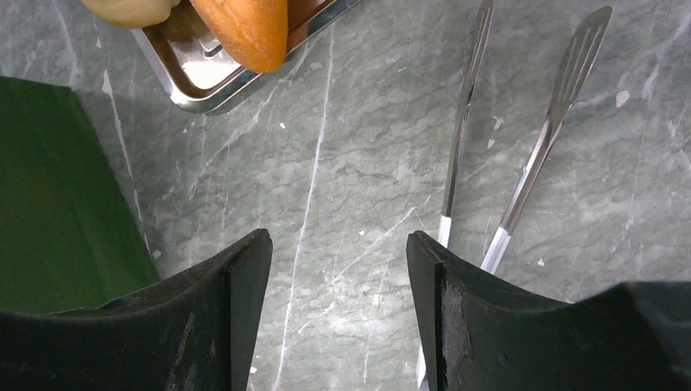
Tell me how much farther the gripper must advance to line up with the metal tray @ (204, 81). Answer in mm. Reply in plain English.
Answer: In the gripper's forward direction, the gap from the tips to the metal tray @ (204, 81) measures 183 mm.
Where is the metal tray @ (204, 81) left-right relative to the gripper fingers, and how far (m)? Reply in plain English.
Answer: The left/right gap between the gripper fingers and the metal tray @ (204, 81) measures 0.119 m left.
